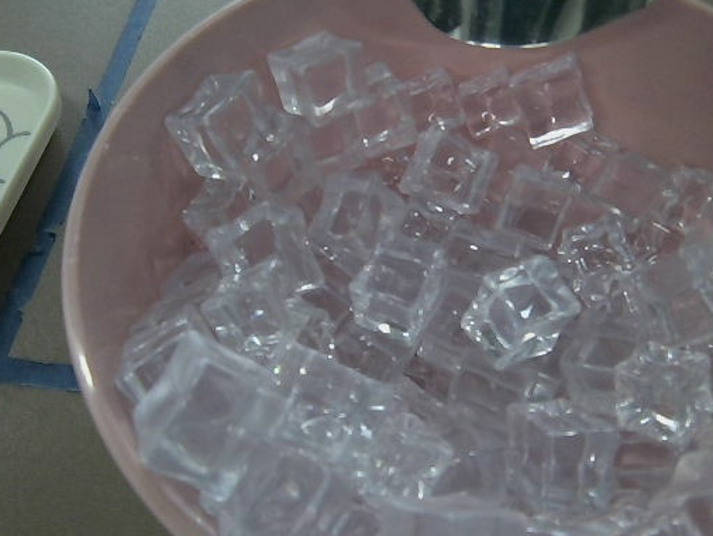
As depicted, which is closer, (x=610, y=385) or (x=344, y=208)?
(x=610, y=385)

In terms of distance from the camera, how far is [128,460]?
0.406ft

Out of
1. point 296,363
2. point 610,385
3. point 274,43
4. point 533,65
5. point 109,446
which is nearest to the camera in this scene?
point 109,446

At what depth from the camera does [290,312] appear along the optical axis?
0.557 ft

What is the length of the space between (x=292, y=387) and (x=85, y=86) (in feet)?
0.75

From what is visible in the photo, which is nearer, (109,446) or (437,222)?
(109,446)

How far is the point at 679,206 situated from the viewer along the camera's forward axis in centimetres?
20.8

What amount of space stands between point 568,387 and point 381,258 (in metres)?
0.07

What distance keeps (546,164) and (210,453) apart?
15.4 centimetres

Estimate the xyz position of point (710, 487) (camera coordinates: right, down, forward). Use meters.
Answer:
(0.079, 0.049, 0.143)

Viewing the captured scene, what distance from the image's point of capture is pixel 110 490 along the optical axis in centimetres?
21.4

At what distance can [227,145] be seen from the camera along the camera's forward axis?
0.632 feet

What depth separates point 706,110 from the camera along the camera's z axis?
0.20 metres

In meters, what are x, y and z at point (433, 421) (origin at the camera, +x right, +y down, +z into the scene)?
(0.021, 0.042, 0.178)

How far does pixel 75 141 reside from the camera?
0.956 ft

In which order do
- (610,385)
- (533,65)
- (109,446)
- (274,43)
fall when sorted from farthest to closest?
1. (533,65)
2. (274,43)
3. (610,385)
4. (109,446)

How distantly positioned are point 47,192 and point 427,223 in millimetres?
166

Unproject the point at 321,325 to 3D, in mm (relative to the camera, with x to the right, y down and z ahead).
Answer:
(-9, 16, 178)

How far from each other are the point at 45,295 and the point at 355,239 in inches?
5.07

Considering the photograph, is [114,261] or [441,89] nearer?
[114,261]

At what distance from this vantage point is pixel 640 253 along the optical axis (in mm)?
206

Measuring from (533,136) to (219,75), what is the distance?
4.23 inches

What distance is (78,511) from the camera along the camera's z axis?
210 millimetres
